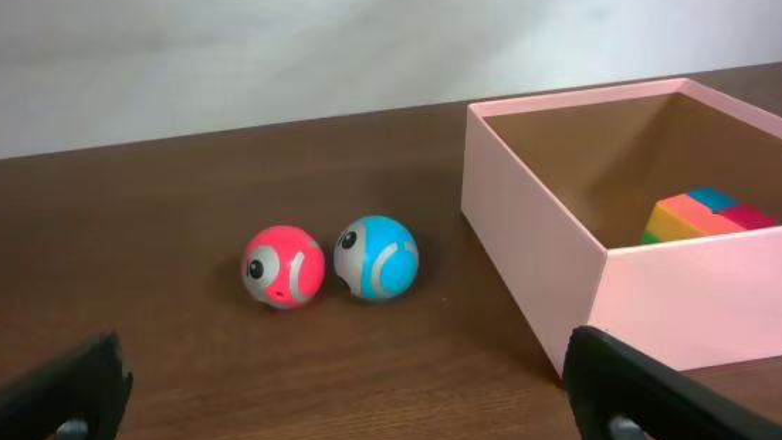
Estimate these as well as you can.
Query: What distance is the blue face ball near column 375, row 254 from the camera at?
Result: Maybe 30.1 centimeters.
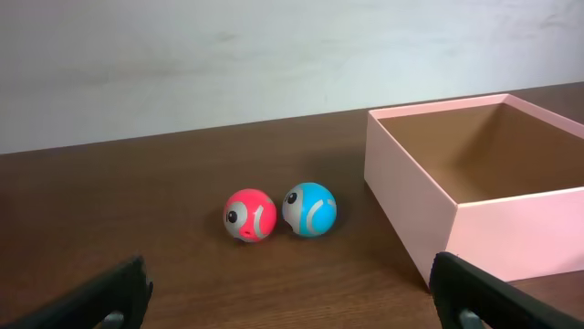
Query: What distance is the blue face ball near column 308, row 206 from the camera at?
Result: Maybe 30.2 centimeters.
